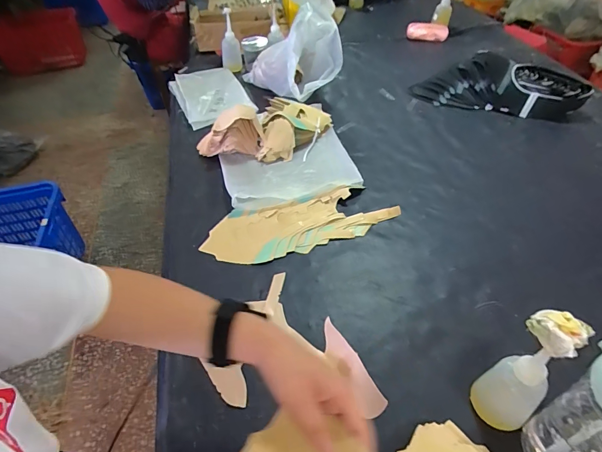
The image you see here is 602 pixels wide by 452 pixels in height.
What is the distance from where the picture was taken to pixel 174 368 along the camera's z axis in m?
0.52

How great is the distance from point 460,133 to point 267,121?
1.591 ft

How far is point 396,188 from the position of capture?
809 millimetres

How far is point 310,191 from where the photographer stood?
30.86 inches

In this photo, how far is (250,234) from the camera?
718 mm

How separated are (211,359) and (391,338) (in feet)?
0.98

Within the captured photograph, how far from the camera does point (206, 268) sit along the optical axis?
26.44 inches

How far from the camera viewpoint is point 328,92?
1.13 m

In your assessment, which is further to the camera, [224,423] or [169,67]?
[169,67]

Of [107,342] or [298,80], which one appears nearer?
[298,80]

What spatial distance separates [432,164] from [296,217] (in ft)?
1.16

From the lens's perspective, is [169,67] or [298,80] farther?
[169,67]

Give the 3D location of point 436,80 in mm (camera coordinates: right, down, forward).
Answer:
(406, -434, 1086)

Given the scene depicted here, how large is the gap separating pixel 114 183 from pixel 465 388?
6.891 ft

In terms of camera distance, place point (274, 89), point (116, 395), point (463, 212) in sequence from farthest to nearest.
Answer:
point (116, 395) > point (274, 89) > point (463, 212)

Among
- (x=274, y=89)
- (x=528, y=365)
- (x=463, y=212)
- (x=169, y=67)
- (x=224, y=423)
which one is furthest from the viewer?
(x=169, y=67)

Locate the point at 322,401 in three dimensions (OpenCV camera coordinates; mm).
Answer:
(19, 156, 322)

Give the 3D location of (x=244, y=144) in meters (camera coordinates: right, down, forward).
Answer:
(-0.135, -0.198, 0.879)

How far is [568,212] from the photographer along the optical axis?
2.342 feet

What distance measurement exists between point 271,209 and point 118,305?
428 millimetres

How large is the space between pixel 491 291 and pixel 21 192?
67.67 inches

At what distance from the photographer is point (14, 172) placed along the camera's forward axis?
2.15 meters

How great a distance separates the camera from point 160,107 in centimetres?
251.1
